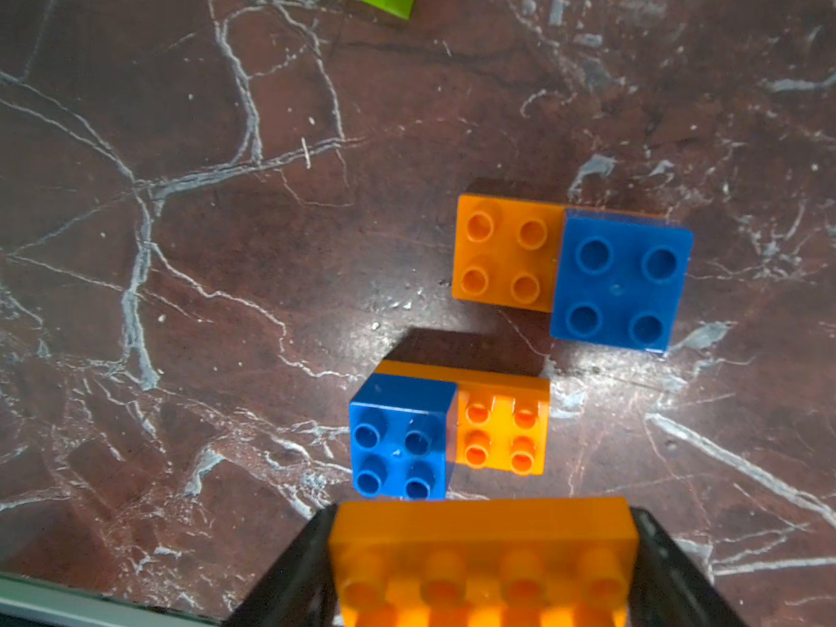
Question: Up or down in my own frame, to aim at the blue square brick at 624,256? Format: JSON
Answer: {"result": "up"}

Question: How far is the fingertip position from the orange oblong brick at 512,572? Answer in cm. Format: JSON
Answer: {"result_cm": 1.4}

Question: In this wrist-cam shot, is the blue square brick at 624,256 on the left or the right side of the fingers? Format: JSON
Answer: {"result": "right"}

